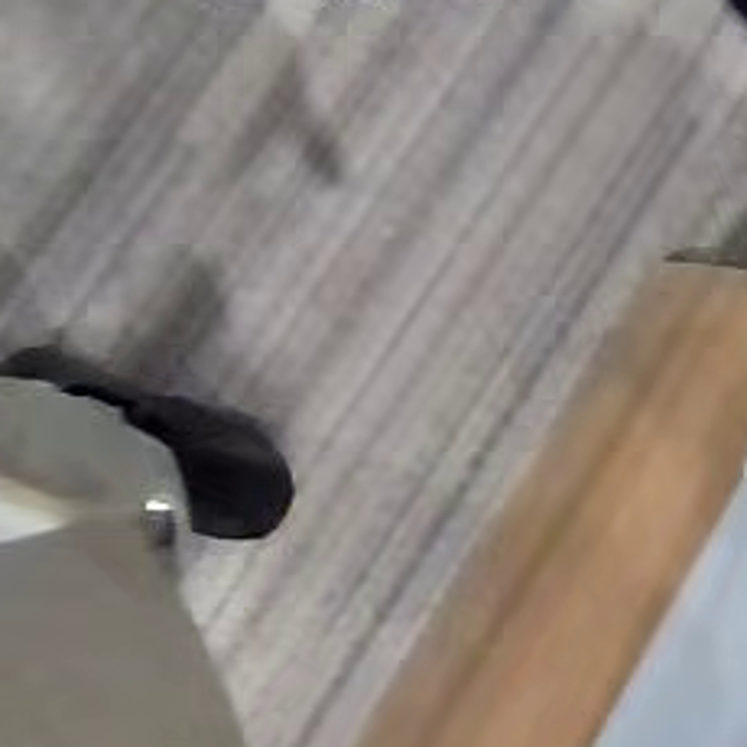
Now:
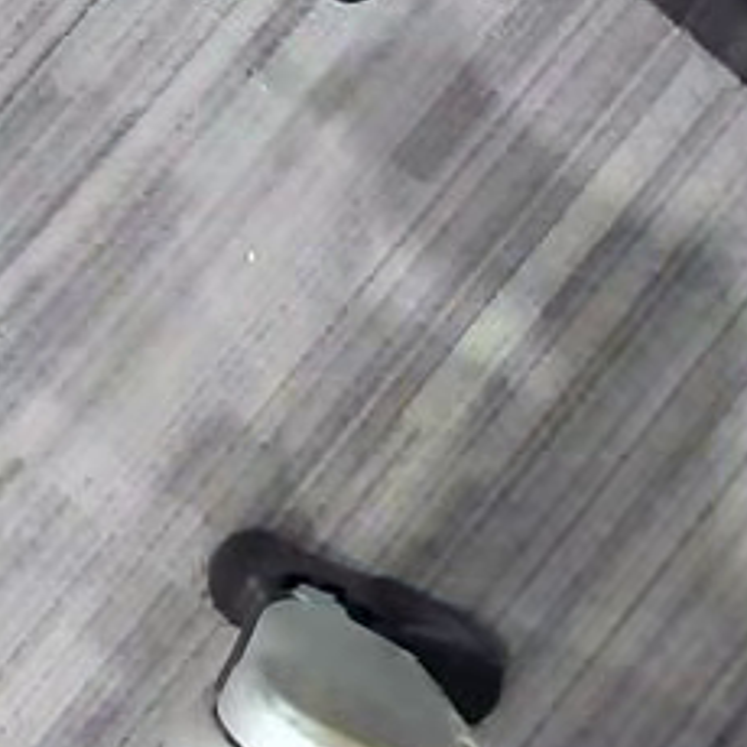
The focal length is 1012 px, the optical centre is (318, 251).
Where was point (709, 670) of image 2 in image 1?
[486, 345]
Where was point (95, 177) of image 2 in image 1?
out of view
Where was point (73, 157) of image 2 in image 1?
out of view
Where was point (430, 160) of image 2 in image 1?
out of view
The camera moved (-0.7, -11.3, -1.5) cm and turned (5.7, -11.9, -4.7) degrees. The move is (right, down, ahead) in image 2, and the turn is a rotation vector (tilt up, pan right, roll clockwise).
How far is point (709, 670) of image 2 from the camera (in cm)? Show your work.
Same point in image 1: (486, 345)
Lens distortion: small
Without the rotation = (486, 345) rotated by (-5.7, 11.9, 4.7) degrees = (704, 480)
Disparity in y = 480 − 670 = -190 px
Pixels from centre = 480 − 251 = 229 px
Depth = (focal length × move down − pixels from centre × move ahead) / disparity = (1012 × (-11.3) − 229 × (-1.5)) / (-190) = (-11435.6 − (-343.5)) / (-190) = -11092.1 / (-190) = 58.4 cm
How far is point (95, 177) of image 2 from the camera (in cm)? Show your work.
Same point in image 1: out of view, so can't triangulate
Depth by eye ≈ 60.4 cm
